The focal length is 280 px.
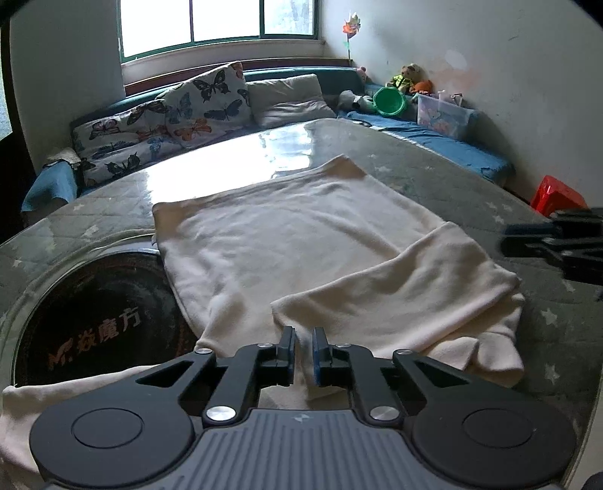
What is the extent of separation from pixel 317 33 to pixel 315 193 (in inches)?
120.89

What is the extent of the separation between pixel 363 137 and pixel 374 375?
549mm

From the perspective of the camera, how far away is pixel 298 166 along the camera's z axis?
41.1 centimetres

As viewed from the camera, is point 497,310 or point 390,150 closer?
point 497,310

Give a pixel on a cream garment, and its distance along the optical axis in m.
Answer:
(286,241), 0.268 m

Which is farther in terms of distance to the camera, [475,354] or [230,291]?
[230,291]

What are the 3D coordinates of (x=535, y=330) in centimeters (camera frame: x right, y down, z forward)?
(21.8, 6.3, 18.7)

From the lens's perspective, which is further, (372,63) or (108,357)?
(372,63)

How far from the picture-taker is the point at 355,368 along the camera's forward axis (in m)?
0.09

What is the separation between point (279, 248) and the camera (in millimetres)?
261

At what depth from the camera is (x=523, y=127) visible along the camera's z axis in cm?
120.7

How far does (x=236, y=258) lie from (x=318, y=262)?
7.4 centimetres

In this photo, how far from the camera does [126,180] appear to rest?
405 mm

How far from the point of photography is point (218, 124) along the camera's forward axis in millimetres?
1518

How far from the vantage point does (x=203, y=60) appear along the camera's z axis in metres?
1.85

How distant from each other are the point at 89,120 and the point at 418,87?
7.523 ft

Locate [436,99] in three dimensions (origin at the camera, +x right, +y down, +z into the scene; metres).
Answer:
(0.889, -1.086, 1.461)

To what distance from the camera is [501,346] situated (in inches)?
6.49
